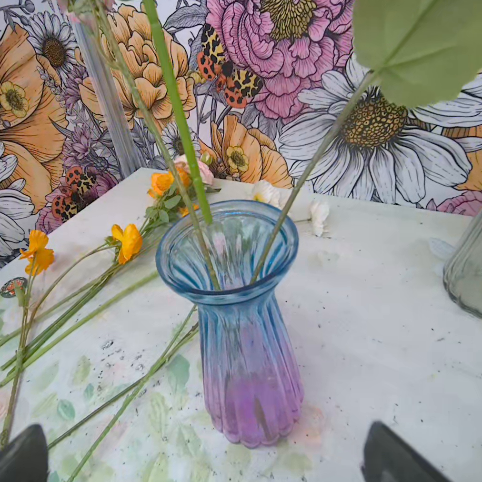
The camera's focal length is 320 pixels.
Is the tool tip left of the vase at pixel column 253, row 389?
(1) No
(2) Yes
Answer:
2
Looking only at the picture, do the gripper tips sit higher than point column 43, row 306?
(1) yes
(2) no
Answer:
2
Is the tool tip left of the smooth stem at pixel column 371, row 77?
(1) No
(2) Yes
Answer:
2
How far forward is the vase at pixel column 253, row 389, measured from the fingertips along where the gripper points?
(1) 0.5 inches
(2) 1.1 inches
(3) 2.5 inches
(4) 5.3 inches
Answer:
4
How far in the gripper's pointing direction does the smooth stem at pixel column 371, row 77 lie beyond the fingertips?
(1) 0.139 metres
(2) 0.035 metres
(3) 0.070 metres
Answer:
1
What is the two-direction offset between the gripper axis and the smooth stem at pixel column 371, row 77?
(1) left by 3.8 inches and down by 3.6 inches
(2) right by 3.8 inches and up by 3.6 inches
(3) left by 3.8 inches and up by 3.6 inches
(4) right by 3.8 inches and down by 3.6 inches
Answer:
2
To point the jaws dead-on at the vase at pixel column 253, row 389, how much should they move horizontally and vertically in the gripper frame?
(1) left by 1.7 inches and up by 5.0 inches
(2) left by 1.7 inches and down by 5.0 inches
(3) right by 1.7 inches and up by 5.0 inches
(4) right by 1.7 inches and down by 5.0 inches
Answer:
4
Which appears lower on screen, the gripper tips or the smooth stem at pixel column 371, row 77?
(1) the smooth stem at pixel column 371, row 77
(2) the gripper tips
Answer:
2
